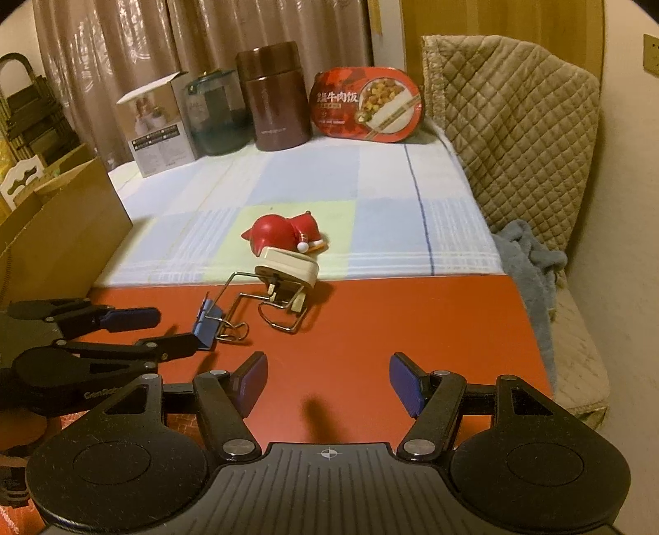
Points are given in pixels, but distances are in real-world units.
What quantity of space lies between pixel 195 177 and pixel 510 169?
62.2 cm

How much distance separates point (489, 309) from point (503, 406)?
185 mm

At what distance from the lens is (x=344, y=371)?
0.702ft

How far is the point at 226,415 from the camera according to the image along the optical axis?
0.227 ft

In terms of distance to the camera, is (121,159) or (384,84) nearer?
(384,84)

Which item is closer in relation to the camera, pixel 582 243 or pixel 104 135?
pixel 582 243

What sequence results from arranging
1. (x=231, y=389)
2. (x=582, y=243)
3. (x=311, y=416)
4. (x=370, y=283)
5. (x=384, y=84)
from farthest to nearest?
(x=582, y=243), (x=384, y=84), (x=370, y=283), (x=311, y=416), (x=231, y=389)

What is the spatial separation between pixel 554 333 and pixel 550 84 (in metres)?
0.522

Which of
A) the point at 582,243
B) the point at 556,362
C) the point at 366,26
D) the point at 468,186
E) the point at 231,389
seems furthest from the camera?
the point at 366,26

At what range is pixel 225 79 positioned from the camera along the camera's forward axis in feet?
1.475

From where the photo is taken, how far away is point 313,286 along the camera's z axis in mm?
248

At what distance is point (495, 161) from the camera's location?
0.530m

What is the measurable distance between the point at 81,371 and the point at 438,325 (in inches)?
9.46

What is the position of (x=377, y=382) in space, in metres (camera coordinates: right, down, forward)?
(0.034, 0.068, 0.205)

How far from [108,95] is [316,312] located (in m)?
1.853

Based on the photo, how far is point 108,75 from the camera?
3.459ft

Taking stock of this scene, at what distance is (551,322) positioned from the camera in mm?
545

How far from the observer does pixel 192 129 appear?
50.8 cm

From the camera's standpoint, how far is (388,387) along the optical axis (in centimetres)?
20.0

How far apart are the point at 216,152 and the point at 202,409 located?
22.83 inches

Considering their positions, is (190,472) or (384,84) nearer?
(190,472)

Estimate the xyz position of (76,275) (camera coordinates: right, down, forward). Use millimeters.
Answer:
(-319, -11, 295)

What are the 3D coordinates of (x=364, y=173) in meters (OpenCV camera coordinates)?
(0.050, -0.153, 0.406)
